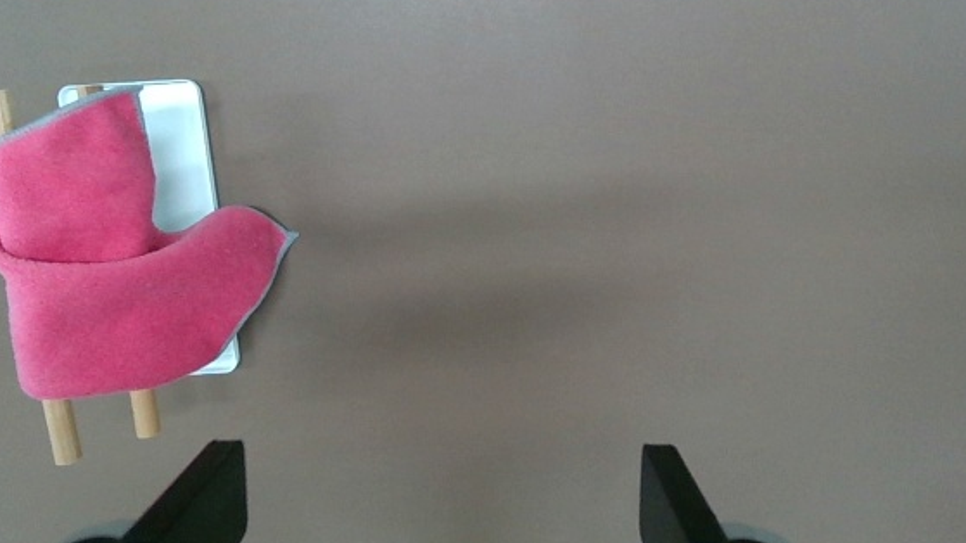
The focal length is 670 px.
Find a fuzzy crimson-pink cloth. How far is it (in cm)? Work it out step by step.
Position in the image: (121, 306)
Endpoints: (94, 96), (178, 378)
Span in the image = √((178 - 94)² + (378 - 96)²) = 294 px
Real span ≈ 19.8 cm
Depth = focal length × real span / span in the image = 670 × 19.8 / 294 = 45.1 cm
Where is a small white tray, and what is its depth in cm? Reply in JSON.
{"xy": [185, 196], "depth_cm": 53.2}
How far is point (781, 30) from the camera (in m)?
0.520
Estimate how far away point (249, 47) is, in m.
0.512
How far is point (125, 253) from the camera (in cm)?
43.8
